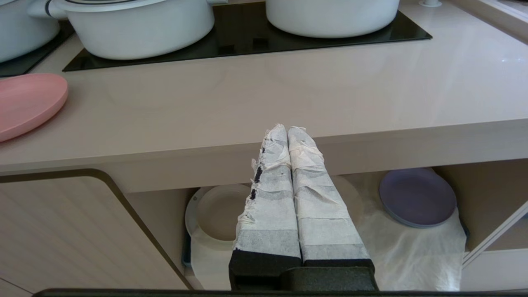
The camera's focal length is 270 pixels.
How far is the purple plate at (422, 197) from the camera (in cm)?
71.6
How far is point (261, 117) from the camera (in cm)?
41.6
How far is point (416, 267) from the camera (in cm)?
69.3
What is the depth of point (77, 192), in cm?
41.7
